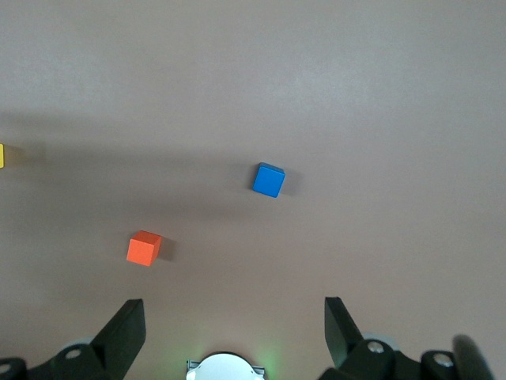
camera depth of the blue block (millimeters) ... 572
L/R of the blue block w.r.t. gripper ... right
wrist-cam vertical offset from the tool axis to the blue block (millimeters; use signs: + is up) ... 33
